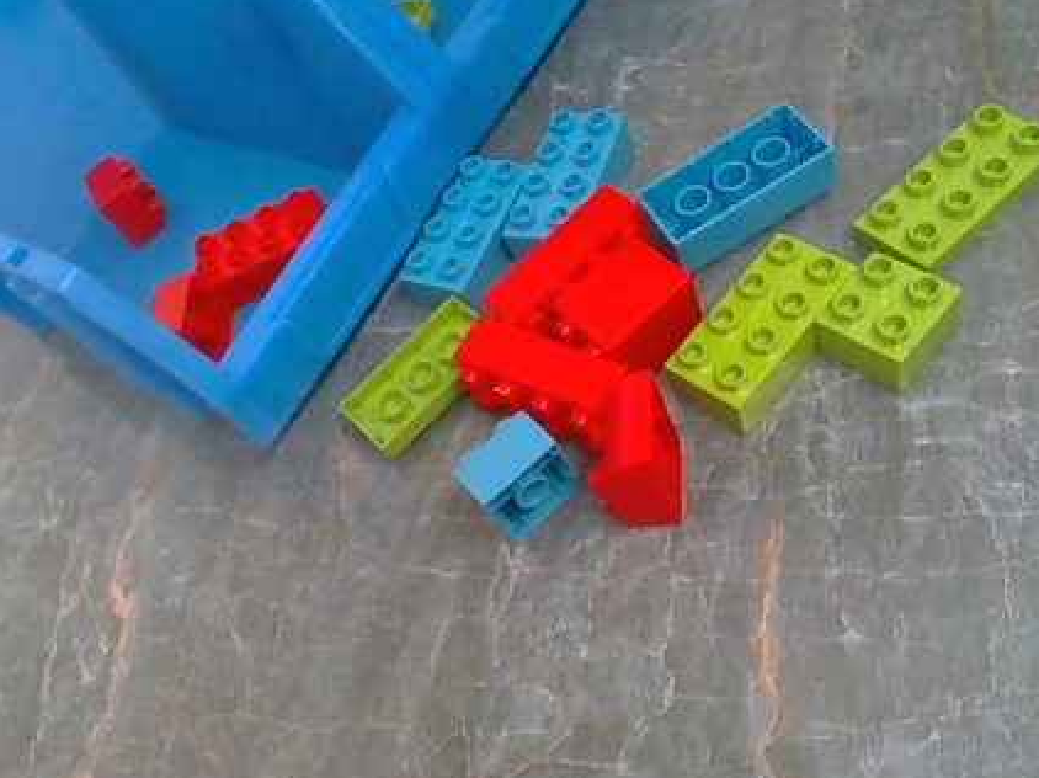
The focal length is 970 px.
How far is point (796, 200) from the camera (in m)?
0.347
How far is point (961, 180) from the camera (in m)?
0.326
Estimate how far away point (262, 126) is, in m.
0.469
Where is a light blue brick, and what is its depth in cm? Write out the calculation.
Location: (774, 166)
Endpoints: (664, 236), (822, 135)
Size in the image = sqrt((822 - 664)^2 + (236 - 135)^2) = 188 px
Physical size: about 6.4 cm
Depth = focal length * physical size / size in the image = 970 * 6.4 / 188 = 33.0 cm
